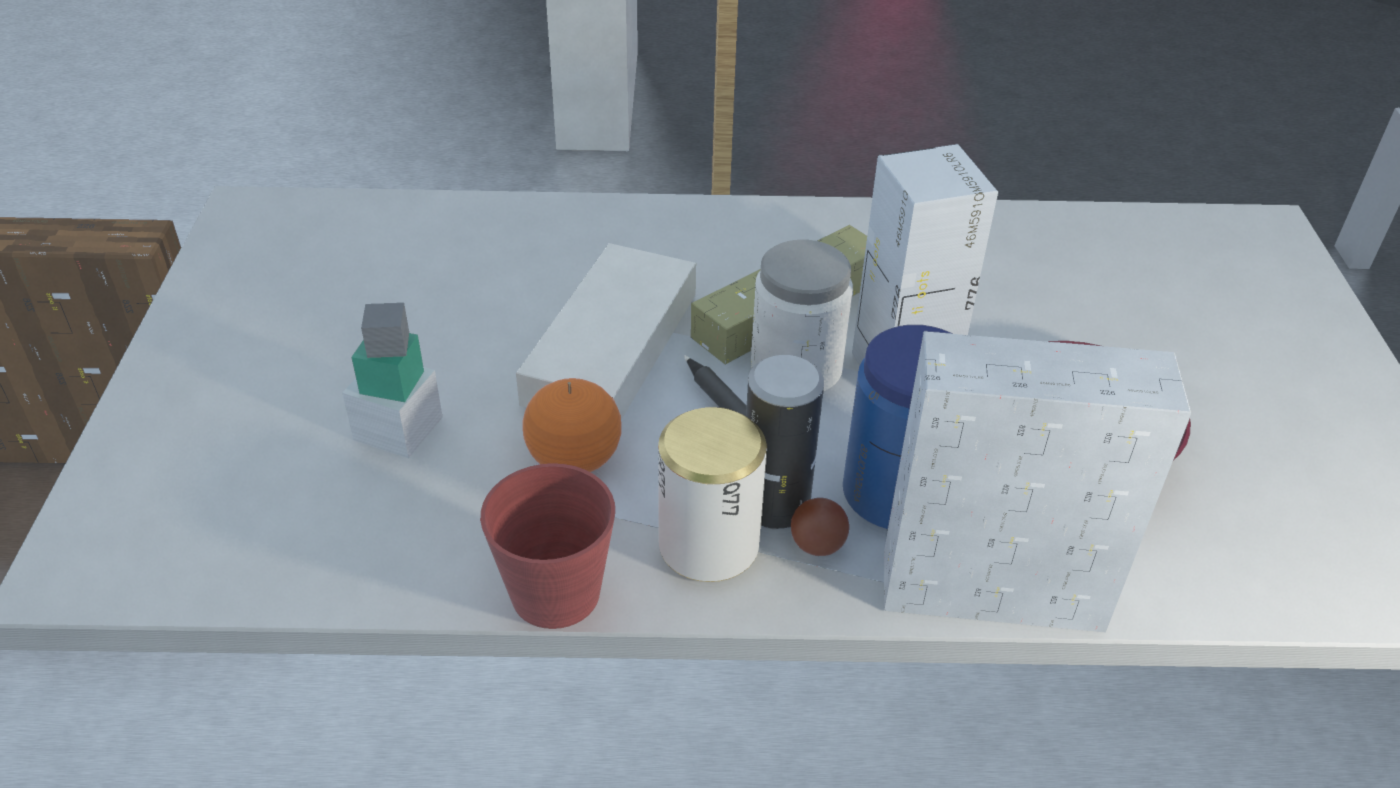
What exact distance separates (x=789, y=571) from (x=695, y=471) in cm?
13.1

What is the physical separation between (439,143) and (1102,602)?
2.378 metres

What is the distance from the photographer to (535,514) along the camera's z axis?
34.55 inches

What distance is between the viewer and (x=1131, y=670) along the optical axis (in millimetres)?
1854

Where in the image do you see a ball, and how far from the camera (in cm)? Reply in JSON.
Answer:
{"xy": [820, 526], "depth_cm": 88.6}

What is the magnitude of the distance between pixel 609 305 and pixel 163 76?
253.9 cm

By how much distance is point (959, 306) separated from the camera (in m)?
0.987

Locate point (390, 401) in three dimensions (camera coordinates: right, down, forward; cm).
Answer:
(-23.8, 0.6, 95.5)

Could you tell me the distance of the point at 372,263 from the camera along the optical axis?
117.3 centimetres

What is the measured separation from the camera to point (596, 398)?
94.0 cm

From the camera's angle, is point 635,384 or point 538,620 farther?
point 635,384

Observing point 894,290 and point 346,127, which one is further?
point 346,127

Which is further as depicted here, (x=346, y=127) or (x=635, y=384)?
(x=346, y=127)

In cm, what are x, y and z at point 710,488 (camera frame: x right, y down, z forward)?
(0.7, 6.3, 82.4)

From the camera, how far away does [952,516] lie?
0.806 meters

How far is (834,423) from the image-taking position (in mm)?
1021

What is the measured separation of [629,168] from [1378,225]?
5.236 feet

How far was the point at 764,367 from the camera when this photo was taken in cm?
86.6
